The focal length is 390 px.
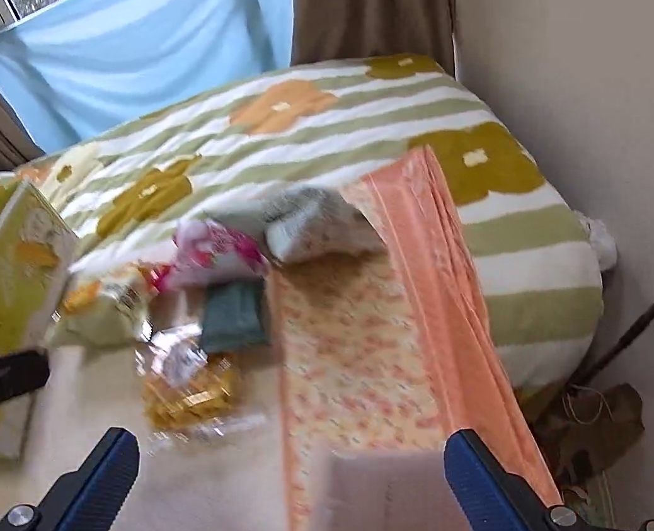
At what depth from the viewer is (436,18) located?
1.04 meters

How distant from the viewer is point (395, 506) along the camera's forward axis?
0.16 metres

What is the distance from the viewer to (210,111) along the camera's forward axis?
980 millimetres

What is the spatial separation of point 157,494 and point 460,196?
1.882 ft

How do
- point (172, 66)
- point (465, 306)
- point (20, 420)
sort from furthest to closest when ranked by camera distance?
point (172, 66) > point (20, 420) > point (465, 306)

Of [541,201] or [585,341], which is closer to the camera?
[585,341]

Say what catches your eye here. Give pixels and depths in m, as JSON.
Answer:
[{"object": "waffle snack", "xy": [187, 385], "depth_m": 0.243}]

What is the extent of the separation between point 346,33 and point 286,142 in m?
0.62

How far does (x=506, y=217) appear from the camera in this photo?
53.8 cm

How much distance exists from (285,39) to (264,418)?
1391mm

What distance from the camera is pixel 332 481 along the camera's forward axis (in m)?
0.18

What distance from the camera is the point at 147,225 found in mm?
705

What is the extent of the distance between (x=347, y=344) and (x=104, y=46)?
146.2 cm

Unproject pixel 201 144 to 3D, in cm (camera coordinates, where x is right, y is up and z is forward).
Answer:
(-29.9, 30.6, 88.3)

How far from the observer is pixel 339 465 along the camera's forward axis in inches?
7.30

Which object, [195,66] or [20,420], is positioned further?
[195,66]

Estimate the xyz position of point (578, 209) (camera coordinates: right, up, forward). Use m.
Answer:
(0.541, 0.141, 0.697)

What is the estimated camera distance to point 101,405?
0.26m
